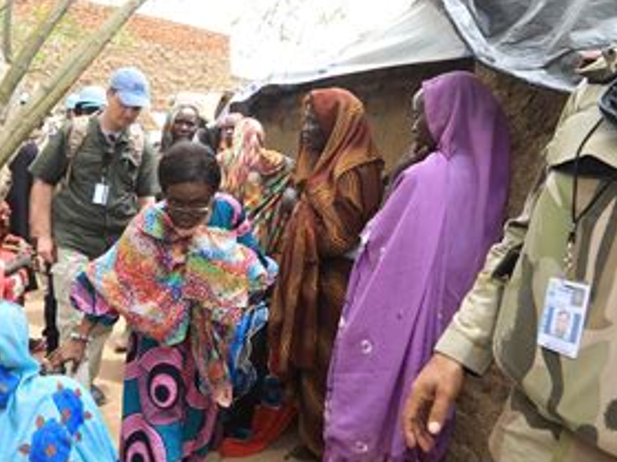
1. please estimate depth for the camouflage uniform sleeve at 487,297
4.0 ft
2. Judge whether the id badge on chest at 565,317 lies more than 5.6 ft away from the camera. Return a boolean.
false
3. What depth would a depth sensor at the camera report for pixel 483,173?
5.7 ft
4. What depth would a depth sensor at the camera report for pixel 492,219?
5.8 ft
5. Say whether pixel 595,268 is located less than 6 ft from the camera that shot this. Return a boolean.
true
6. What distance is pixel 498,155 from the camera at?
5.9 ft
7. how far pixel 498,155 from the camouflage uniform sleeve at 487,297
2.3 ft
